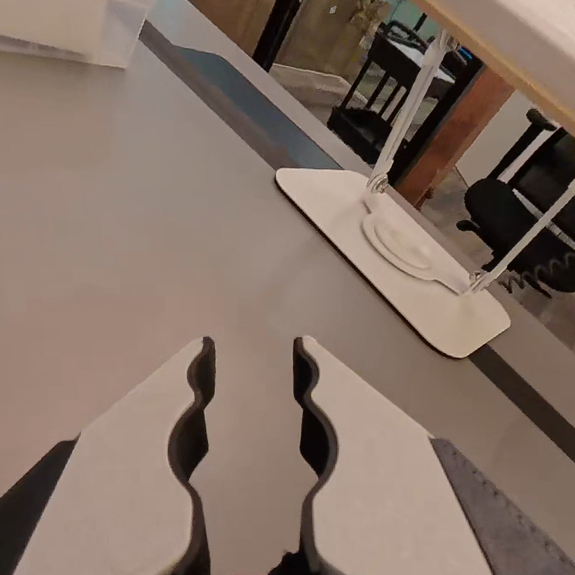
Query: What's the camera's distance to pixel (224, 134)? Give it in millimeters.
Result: 468 millimeters.
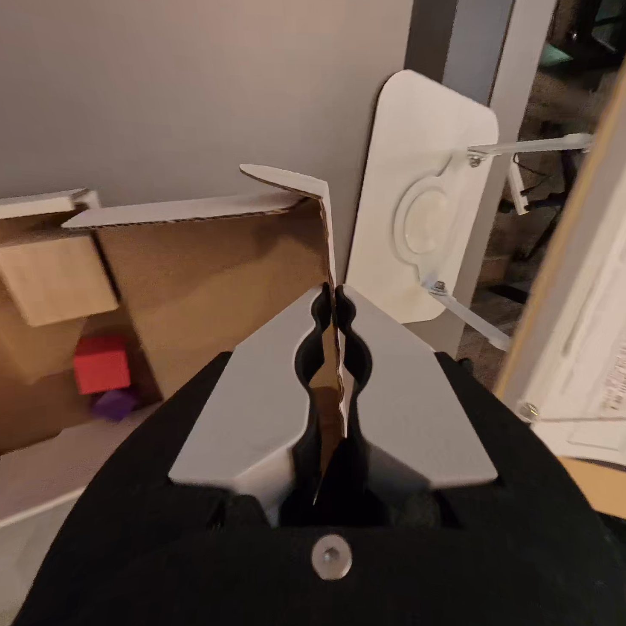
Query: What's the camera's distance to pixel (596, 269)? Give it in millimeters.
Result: 182 millimeters.
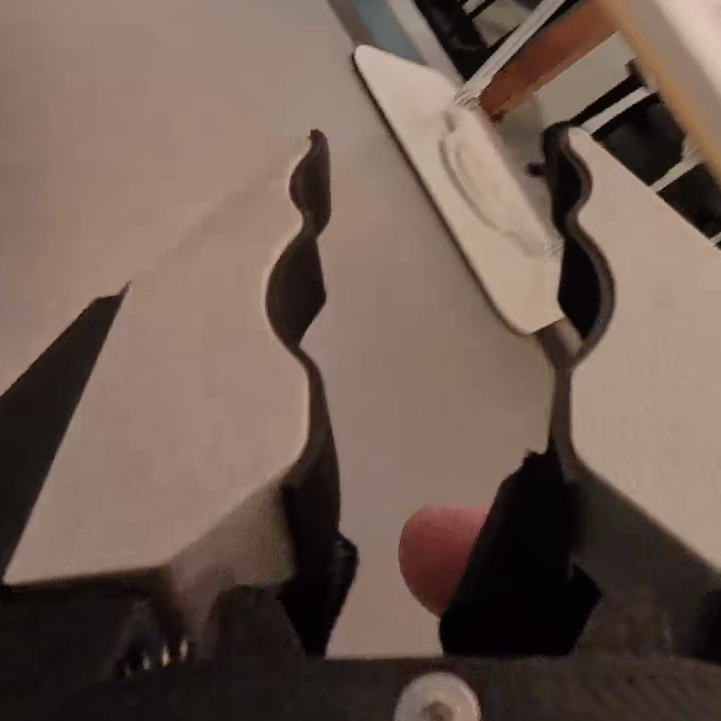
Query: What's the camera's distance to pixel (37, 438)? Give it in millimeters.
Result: 81 millimeters.
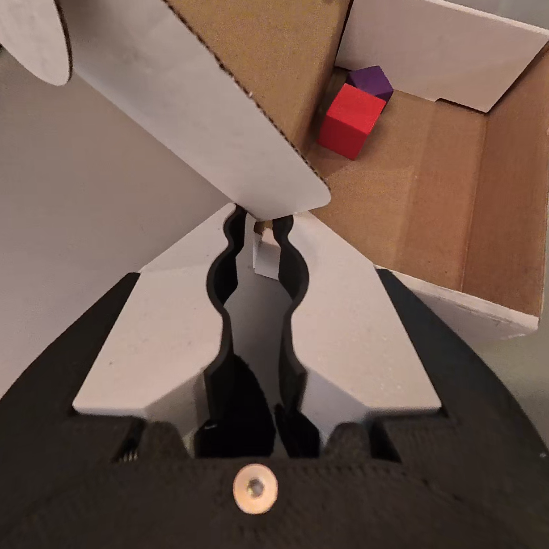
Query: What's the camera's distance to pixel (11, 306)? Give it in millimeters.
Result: 165 millimeters.
